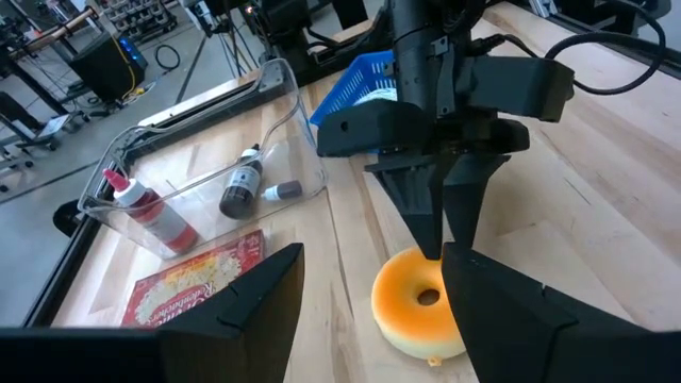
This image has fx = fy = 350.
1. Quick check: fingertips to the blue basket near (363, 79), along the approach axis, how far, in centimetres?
40.9 centimetres
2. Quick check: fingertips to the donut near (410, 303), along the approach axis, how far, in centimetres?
10.4 centimetres
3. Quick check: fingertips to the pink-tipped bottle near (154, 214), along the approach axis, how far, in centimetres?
23.1 centimetres
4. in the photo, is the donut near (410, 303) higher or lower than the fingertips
Lower
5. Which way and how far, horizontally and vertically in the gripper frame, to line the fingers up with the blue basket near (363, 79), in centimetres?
1.6 centimetres right, 4.3 centimetres up
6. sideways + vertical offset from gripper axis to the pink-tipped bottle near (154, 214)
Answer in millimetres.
207 millimetres left, 85 millimetres down
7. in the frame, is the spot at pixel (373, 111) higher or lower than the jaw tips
Higher
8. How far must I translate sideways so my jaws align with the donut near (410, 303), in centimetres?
3.6 centimetres right
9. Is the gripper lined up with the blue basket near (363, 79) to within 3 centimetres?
Nope
